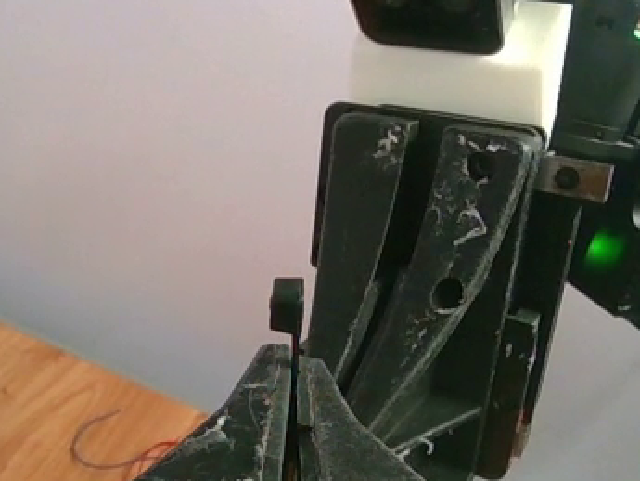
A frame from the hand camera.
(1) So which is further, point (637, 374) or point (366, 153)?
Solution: Point (637, 374), by depth.
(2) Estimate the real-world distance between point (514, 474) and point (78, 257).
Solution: Roughly 55.1 cm.
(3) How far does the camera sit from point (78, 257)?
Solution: Close to 81.0 cm.
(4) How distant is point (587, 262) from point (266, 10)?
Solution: Just about 50.1 cm.
